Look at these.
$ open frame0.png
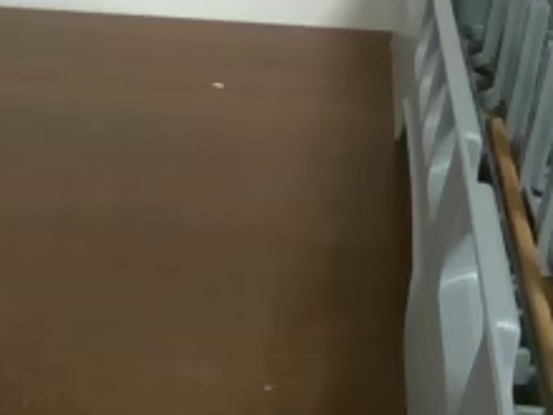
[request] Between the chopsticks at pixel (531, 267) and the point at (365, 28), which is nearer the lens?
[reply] The chopsticks at pixel (531, 267)
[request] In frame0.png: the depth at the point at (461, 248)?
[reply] 264 mm
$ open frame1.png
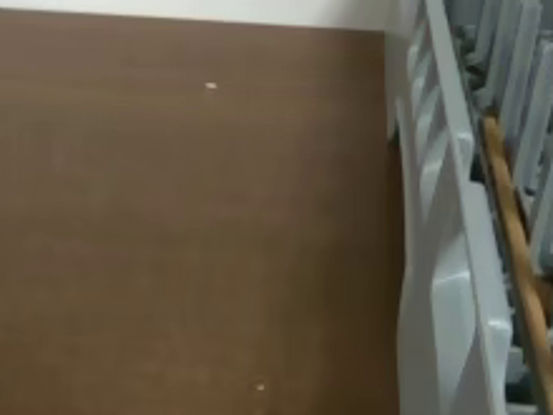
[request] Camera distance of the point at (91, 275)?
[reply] 380 mm
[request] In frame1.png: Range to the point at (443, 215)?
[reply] 276 mm
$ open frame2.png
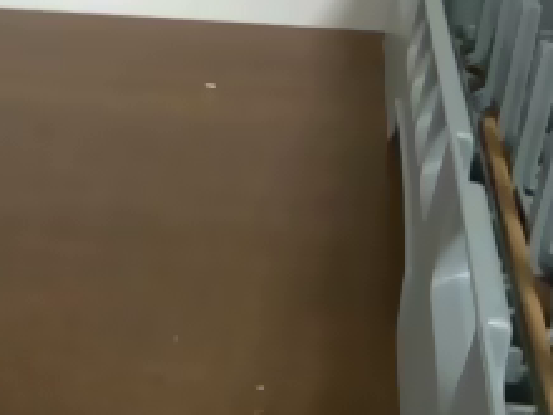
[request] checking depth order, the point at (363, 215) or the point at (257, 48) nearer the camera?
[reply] The point at (363, 215)
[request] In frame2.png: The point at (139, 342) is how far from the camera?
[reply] 347 mm
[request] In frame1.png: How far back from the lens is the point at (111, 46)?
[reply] 574 mm
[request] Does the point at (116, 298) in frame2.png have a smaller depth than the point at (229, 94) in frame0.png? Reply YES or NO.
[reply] YES
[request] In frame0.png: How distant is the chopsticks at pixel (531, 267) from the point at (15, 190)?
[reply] 260 mm
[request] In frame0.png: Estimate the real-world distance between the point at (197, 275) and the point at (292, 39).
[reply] 272 mm
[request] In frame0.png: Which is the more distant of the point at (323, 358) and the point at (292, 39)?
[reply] The point at (292, 39)
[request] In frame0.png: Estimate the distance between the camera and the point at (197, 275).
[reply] 382 mm
